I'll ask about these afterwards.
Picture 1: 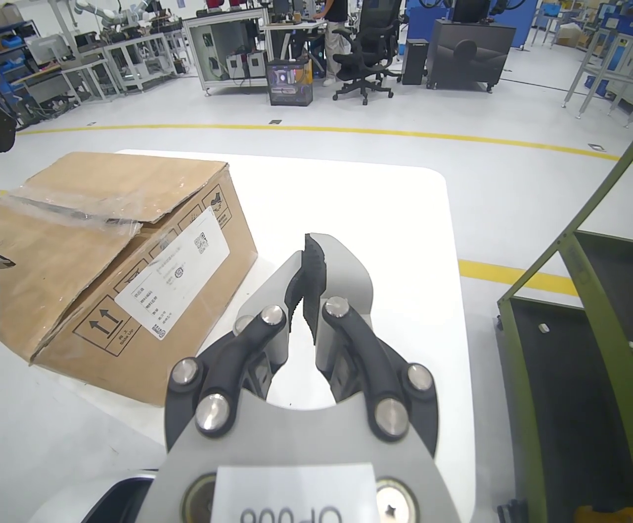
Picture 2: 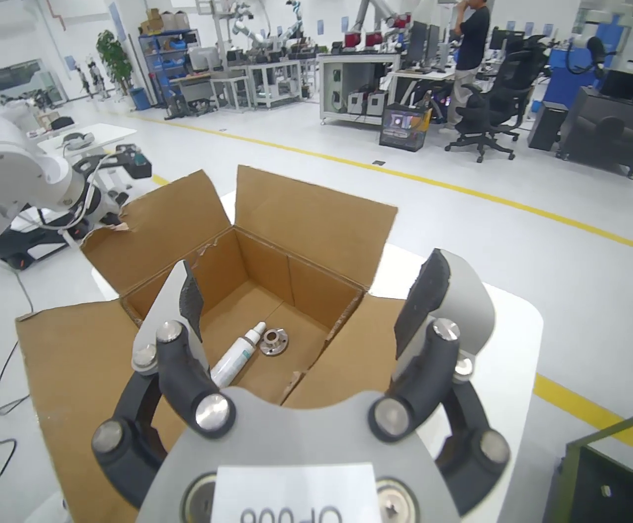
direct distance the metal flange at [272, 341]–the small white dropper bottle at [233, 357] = 7.2 cm
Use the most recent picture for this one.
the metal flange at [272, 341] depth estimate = 43.3 cm
